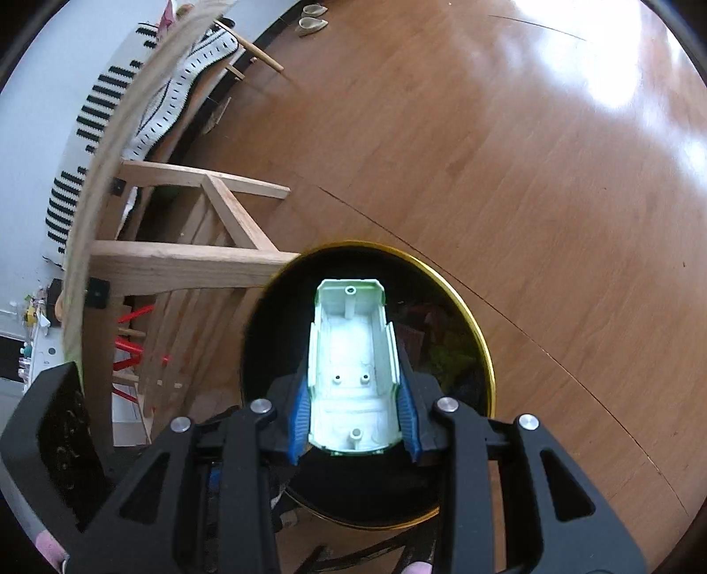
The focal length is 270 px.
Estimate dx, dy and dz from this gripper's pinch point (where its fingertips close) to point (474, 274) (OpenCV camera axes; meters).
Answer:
(0.199, -0.061, 0.294)

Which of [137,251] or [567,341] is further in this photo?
[567,341]

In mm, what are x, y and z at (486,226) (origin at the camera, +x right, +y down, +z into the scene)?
(227, -109, 421)

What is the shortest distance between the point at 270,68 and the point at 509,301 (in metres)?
1.559

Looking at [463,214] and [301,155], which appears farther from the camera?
[301,155]

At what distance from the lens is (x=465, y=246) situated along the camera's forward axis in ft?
1.436

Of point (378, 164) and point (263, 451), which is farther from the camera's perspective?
point (378, 164)

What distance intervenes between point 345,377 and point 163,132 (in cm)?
119.1

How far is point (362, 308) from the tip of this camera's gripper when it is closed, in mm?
27

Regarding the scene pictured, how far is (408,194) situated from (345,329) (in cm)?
45.3

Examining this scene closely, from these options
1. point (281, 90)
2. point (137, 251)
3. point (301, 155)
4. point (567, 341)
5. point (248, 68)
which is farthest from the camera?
point (248, 68)

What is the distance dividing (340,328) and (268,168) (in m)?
0.839

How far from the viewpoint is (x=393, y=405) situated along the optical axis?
0.094 metres

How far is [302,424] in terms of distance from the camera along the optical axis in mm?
81

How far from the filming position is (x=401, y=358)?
0.339 ft

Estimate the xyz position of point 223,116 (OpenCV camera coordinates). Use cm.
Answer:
(-77.0, -101.2, 120.6)

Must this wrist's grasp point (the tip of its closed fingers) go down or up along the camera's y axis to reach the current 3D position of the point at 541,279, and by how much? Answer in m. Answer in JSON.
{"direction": "up", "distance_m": 0.052}

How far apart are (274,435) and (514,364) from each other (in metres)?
0.414

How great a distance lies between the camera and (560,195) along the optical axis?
1.145ft

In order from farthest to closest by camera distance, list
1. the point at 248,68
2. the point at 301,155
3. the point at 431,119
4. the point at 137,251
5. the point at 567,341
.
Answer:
the point at 248,68
the point at 301,155
the point at 431,119
the point at 567,341
the point at 137,251

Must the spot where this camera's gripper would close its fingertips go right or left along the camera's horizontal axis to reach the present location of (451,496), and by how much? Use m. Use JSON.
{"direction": "right", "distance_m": 0.020}

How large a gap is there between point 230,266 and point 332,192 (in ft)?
1.391

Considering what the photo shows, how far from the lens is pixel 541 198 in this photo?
0.368 m

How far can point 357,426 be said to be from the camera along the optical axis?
92 mm

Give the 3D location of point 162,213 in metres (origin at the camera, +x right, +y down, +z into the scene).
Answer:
(-1.181, -0.468, 1.305)

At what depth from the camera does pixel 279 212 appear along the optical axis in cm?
71.7

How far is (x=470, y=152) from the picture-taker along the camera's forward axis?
450mm
